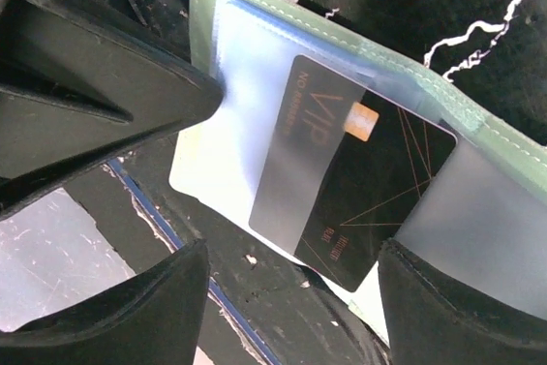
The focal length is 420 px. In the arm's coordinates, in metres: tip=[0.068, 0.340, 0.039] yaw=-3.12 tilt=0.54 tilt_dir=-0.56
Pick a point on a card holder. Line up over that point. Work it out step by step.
Card holder: at (518, 226)
Where the gripper would land: (311, 219)
Offset right in the image ≈ 0.068 m
Offset up in the image ≈ 0.018 m
Image right, in the arm's axes = (cos(yaw), sin(yaw)) = (cos(-3.12), sin(-3.12)) = (-1.000, -0.022)
Image up, in the arm's axes = (-sin(yaw), cos(yaw)) = (0.022, -1.000)
Move = offset right × image right + offset up × image up = 0.068 × (-1.000, -0.022) + 0.018 × (0.022, -1.000) = (-0.068, -0.019) m
New position = tip + move = (0.068, 0.340) + (-0.068, -0.019) = (0.000, 0.321) m
Length of the move = √((-0.068)² + (-0.019)²) = 0.071 m
Lined up before the move (within 0.02 m)? 0.071 ≥ 0.02, so no
